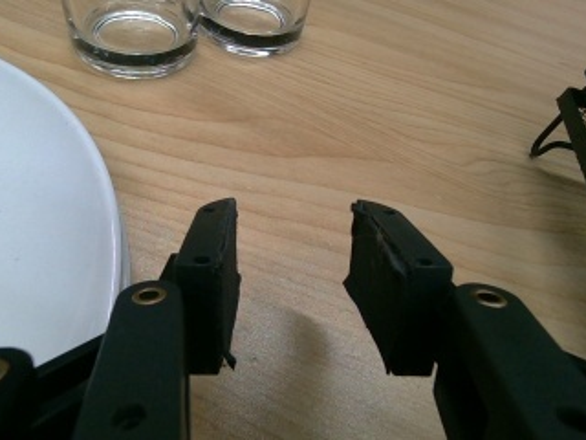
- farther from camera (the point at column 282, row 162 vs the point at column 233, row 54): point at column 233, row 54
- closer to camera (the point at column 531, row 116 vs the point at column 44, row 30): point at column 44, row 30
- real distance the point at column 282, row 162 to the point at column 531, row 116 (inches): 5.9
